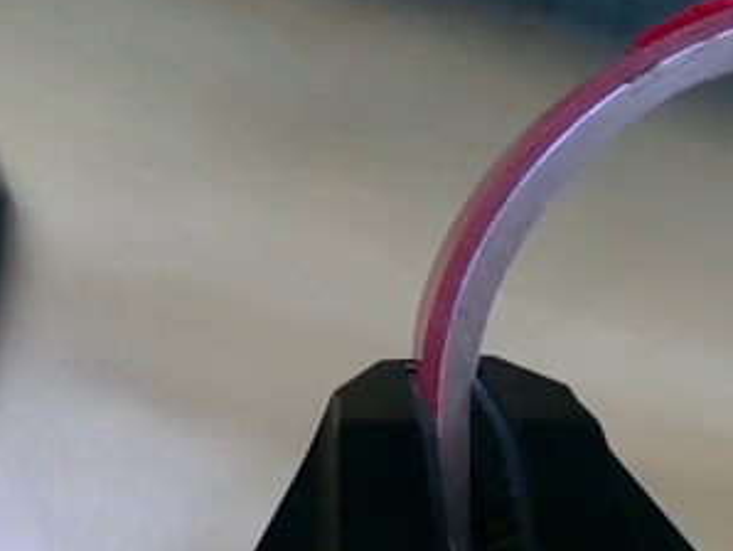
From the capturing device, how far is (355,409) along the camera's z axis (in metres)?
0.079

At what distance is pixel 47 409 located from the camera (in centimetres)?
21.8

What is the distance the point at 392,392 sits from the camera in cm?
8.2

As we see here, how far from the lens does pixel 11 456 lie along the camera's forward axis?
21.1 cm

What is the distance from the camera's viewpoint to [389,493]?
0.071m

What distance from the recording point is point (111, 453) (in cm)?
21.9

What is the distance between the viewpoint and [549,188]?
85 mm

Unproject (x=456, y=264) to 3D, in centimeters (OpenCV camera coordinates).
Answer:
(0.8, -0.1, 8.6)

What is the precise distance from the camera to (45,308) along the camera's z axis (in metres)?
0.228

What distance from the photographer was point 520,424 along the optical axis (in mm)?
78

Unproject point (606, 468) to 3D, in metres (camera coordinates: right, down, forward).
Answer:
(0.018, 0.015, 0.075)
